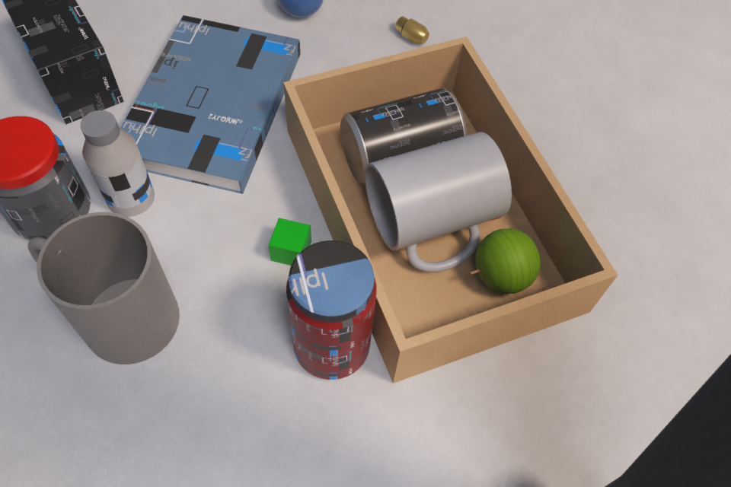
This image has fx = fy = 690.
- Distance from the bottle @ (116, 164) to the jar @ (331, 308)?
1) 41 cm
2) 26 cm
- 2
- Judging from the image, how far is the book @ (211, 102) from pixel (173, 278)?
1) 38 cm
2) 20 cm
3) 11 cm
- 2
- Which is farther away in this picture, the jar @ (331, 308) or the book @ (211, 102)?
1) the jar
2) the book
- 2
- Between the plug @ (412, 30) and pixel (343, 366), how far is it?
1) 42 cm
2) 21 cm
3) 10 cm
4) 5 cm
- 1
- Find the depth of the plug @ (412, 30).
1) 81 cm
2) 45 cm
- 1
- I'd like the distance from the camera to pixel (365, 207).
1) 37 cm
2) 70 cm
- 2
